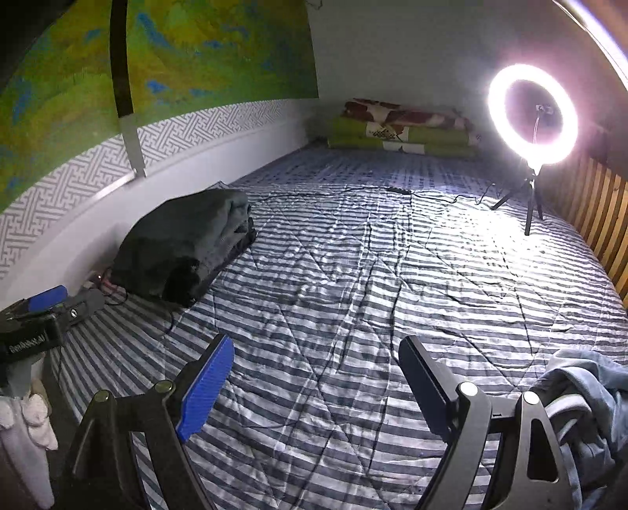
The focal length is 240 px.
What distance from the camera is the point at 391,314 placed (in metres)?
0.34

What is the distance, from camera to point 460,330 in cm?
29.4

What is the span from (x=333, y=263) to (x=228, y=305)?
20.8 cm

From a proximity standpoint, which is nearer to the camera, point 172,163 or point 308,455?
point 308,455

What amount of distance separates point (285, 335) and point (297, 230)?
0.30 m

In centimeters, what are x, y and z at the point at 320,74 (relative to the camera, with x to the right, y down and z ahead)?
(4.9, -139.8, 131.2)

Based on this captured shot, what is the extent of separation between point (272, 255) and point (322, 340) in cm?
23.9

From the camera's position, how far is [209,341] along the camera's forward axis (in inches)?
13.22

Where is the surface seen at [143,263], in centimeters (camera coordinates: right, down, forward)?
(-32.6, -1.1, 37.9)

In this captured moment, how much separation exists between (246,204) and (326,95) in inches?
57.04

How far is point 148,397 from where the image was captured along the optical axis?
6.1cm

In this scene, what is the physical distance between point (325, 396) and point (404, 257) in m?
0.30

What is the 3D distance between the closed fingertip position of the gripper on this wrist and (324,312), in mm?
235

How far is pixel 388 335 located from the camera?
31.3cm

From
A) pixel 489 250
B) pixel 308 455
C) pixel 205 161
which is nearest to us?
pixel 308 455

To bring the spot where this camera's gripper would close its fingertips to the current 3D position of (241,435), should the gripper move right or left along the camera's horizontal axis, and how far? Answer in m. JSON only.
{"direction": "left", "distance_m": 0.083}

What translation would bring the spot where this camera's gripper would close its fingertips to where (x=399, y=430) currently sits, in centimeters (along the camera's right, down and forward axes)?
(9.2, 14.0, 7.9)

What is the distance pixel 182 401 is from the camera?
2.51 inches

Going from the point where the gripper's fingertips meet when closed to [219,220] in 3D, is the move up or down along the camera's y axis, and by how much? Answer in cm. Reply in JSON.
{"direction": "up", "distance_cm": 12.9}

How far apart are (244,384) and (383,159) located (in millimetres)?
1100

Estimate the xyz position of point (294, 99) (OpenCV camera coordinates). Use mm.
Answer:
(-113, -1008, 1172)

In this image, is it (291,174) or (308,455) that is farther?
(291,174)

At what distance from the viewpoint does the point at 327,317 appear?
352 millimetres

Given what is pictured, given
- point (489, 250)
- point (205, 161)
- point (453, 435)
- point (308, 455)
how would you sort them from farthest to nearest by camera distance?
point (205, 161) > point (489, 250) > point (308, 455) > point (453, 435)

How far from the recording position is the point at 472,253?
41.9 cm

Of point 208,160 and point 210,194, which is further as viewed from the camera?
point 208,160

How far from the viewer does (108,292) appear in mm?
472
